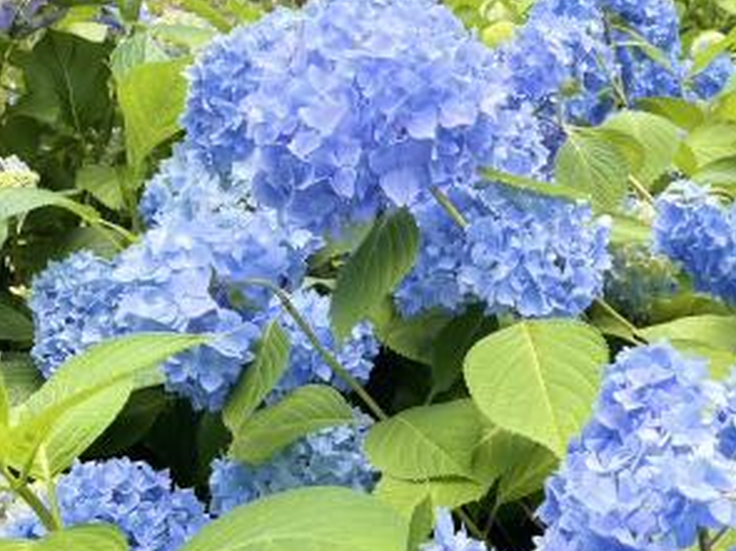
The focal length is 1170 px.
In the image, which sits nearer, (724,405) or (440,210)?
(724,405)

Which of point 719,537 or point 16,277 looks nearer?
point 719,537

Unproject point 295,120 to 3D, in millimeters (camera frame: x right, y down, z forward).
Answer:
(-48, -103, 779)

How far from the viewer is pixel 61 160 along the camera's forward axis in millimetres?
1729

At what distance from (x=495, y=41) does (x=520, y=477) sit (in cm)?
78

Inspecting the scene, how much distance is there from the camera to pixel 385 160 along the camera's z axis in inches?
30.4

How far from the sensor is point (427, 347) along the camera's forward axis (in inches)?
39.9

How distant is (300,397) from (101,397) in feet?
0.58

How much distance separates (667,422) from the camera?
0.55m

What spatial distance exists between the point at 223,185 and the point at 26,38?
72 cm

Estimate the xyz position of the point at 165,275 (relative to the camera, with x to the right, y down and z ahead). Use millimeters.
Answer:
(-150, -1, 900)

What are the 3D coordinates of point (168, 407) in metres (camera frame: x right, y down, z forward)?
(-0.18, 0.12, 1.12)

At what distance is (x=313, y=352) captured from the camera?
0.98 metres

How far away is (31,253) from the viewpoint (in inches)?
58.5

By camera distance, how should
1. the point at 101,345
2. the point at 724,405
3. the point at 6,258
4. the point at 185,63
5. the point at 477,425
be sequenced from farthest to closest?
the point at 6,258 > the point at 185,63 > the point at 477,425 > the point at 101,345 > the point at 724,405

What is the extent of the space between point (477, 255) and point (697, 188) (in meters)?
0.23

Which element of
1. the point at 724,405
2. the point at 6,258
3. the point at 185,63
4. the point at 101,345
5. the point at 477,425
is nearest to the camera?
the point at 724,405

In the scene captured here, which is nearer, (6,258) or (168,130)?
(168,130)

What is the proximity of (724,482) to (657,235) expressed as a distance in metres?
0.48

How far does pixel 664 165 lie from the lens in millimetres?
1206

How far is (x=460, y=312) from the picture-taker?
0.97m

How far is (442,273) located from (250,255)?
0.15 m

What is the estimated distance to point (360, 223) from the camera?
84cm
